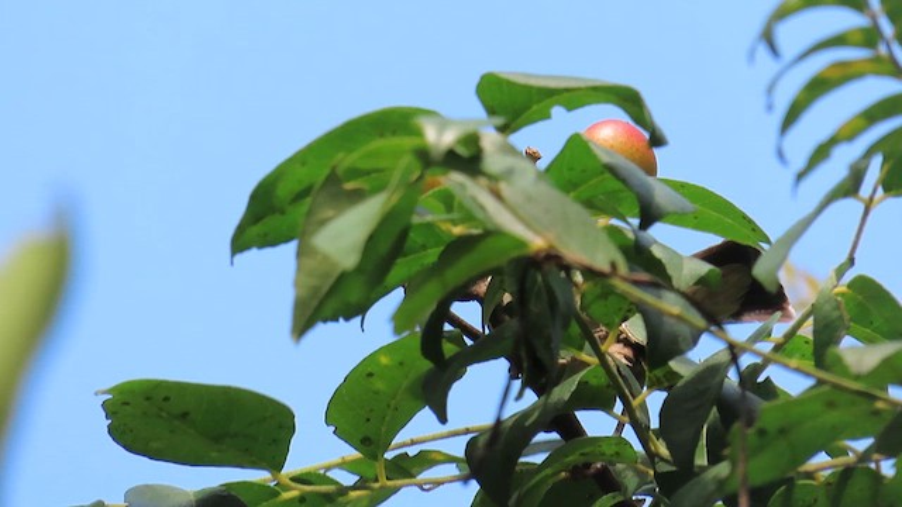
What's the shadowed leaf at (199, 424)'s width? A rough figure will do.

1 in.

